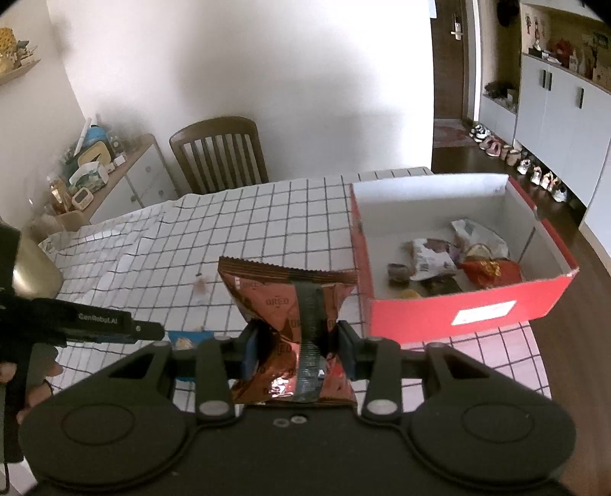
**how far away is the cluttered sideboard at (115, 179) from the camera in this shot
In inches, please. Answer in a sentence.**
The range from the camera to the cluttered sideboard at (115, 179) is 34.6 in.

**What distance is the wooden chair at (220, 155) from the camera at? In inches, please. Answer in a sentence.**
The estimated depth of the wooden chair at (220, 155) from the camera is 46.3 in.

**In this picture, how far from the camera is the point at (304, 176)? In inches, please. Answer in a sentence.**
The estimated depth of the point at (304, 176) from the camera is 51.6 in.

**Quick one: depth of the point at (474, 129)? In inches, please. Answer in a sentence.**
Along the camera's viewing axis, the point at (474, 129) is 83.2 in out.

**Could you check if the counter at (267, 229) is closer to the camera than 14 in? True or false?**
false

